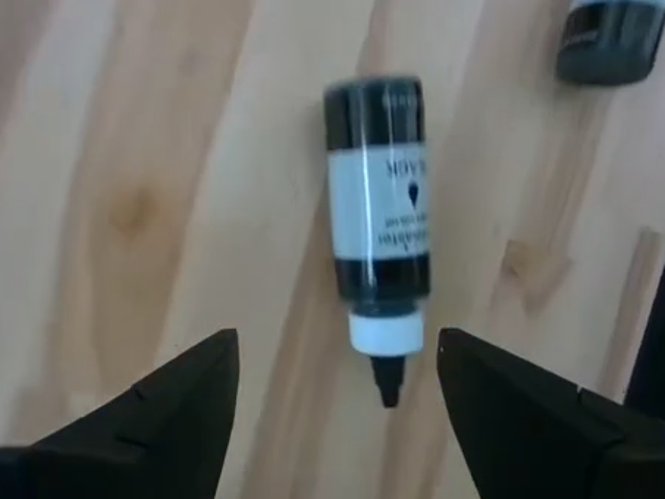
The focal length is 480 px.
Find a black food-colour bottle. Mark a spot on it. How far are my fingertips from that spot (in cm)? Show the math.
Where the fingertips would meet: pixel (343, 345), depth ≈ 11.0 cm
Black food-colour bottle: pixel (378, 172), depth ≈ 15.9 cm
Ahead = object depth - fingertip depth = 15.9 - 11.0 = 4.9 cm
Right of the fingertips ≈ 1.6 cm
Down from the fingertips ≈ -4.9 cm
Straight-line distance = √(ahead² + right² + down²) = √(4.9² + 1.6² + (-4.9)²) = 7.1 cm
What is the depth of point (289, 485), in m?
0.20
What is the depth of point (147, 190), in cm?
17.0
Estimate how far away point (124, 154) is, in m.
0.17
